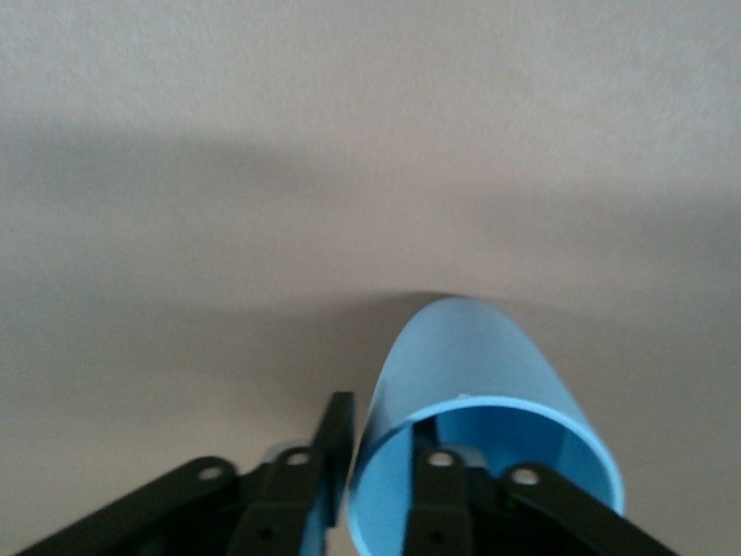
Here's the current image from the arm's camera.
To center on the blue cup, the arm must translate right.
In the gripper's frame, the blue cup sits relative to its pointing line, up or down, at 0.03 m up.
